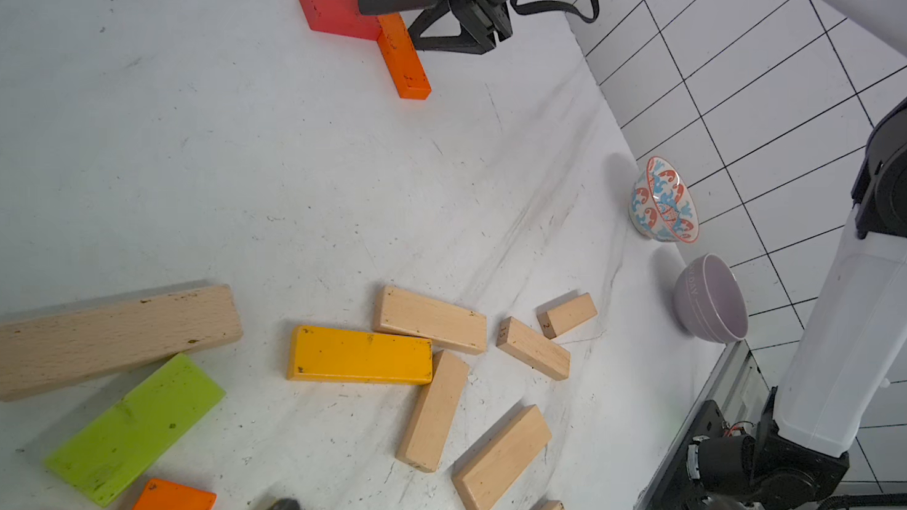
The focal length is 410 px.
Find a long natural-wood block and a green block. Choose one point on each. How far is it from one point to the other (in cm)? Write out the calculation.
Long natural-wood block: pixel (44, 353), depth ~ 17.8 cm
Green block: pixel (118, 445), depth ~ 18.2 cm
Difference in the image plane ~ 4.8 cm
Depth difference = 18.2 - 17.8 = 0.4 cm
Distance = sqrt(difference in the image plane**2 + depth difference**2) = sqrt(4.8**2 + 0.4**2) = 4.8 cm
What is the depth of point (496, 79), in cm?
48.1
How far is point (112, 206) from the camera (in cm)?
21.9
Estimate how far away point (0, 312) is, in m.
0.18
